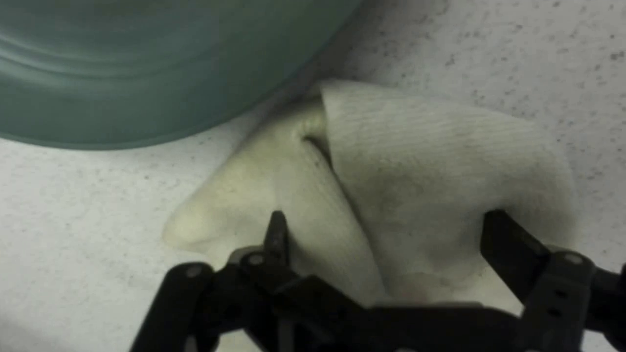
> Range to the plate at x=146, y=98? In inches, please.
5.4 inches
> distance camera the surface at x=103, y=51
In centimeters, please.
13.6 centimeters
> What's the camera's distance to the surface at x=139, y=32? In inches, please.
5.1 inches
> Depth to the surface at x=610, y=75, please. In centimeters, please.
12.2 centimeters
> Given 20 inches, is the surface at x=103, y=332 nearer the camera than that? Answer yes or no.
yes
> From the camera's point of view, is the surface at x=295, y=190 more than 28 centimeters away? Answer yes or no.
no
